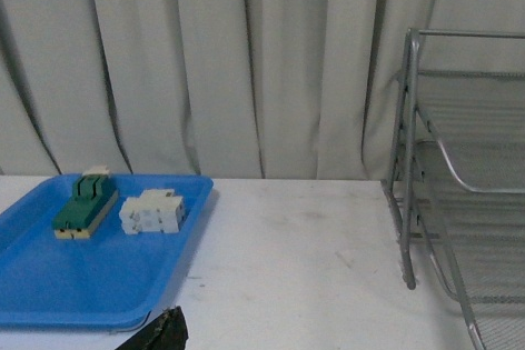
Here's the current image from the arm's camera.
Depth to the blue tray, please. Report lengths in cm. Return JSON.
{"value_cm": 50.9}
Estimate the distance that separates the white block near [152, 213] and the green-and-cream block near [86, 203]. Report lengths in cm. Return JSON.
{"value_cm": 10.9}
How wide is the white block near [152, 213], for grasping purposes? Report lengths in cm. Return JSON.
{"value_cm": 8.1}
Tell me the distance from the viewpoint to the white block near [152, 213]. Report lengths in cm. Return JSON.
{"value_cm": 57.8}
